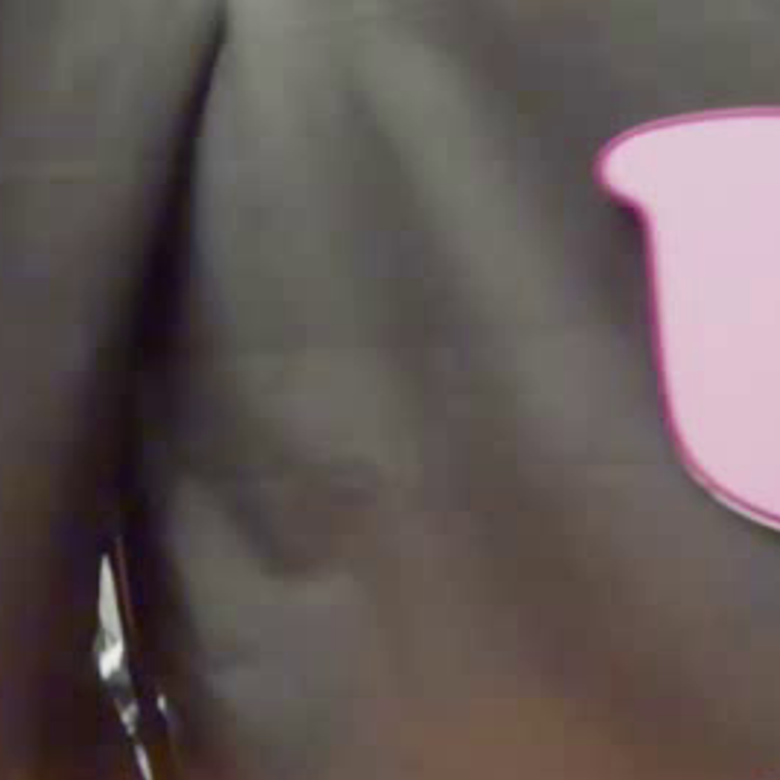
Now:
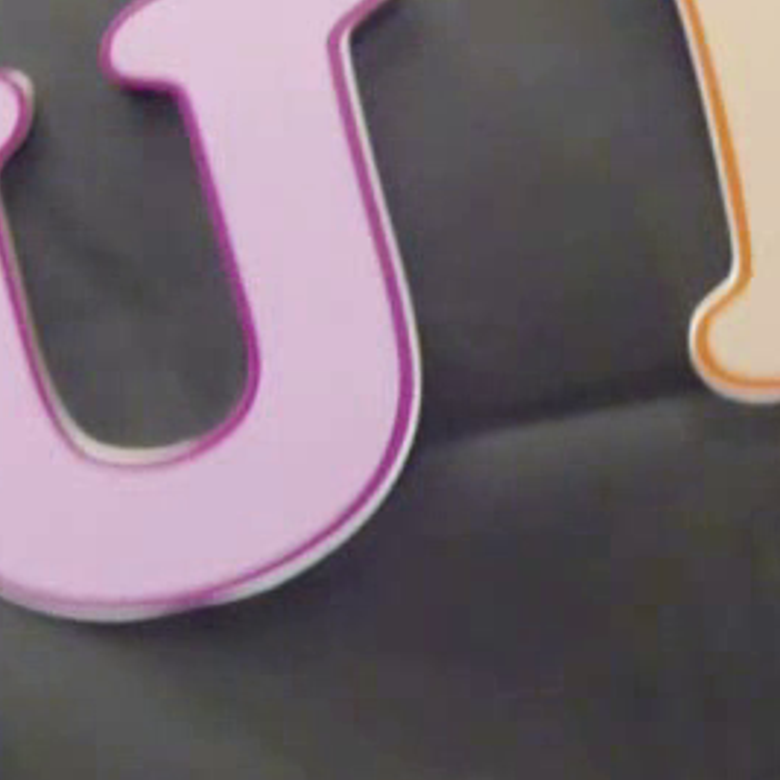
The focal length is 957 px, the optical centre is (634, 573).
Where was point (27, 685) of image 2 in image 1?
[724, 564]
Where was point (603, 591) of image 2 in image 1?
out of view
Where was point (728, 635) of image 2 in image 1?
out of view
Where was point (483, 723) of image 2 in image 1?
out of view
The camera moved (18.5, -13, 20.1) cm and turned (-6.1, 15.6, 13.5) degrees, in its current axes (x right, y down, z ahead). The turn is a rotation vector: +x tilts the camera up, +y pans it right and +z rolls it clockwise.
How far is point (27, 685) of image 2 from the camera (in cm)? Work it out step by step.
Same point in image 1: (724, 564)
Lens distortion: too large to triangulate
Depth ≈ 41.1 cm
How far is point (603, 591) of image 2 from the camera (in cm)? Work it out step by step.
Same point in image 1: out of view, so can't triangulate
Depth ≈ 45.3 cm
